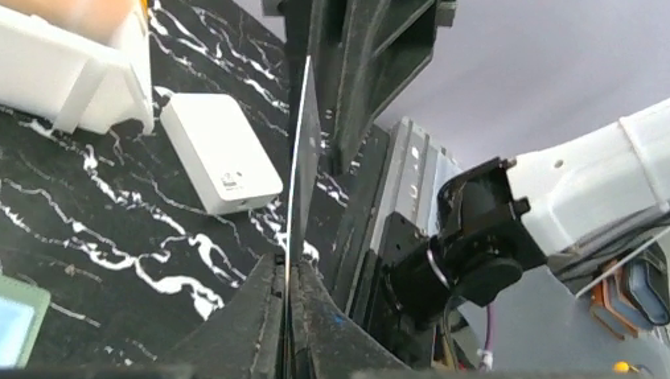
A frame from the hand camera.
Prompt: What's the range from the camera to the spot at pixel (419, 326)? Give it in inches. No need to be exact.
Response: 20 in

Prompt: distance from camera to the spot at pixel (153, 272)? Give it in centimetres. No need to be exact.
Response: 37 cm

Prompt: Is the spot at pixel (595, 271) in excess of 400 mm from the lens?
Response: yep

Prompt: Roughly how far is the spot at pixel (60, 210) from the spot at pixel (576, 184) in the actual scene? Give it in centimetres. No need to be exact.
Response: 35 cm

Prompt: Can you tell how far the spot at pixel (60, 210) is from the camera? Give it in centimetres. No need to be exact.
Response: 35 cm

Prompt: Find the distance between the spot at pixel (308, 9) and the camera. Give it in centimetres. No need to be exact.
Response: 18 cm

